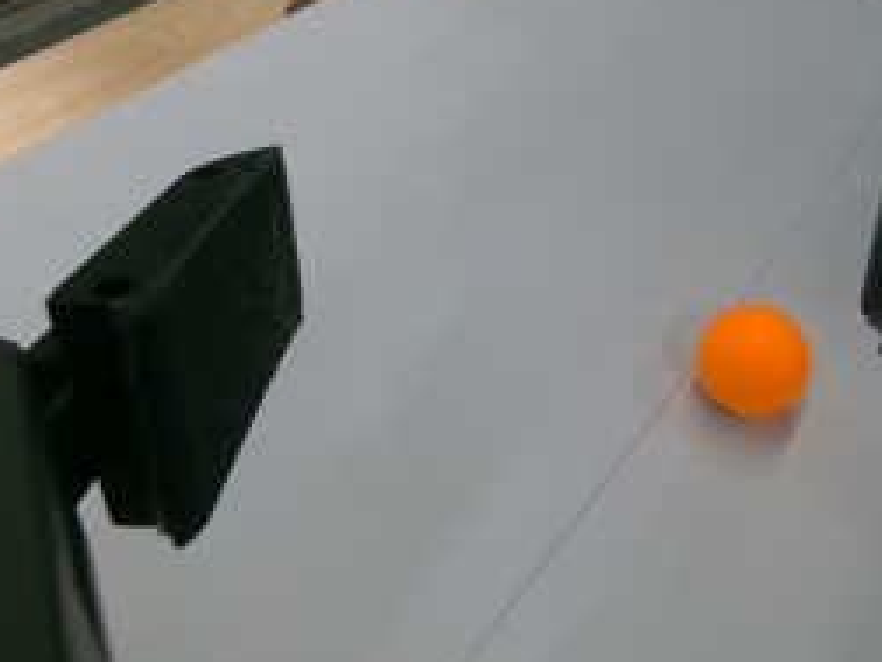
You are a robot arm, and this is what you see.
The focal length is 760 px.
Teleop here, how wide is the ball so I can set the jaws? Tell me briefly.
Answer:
Best guess: 3.9 centimetres.
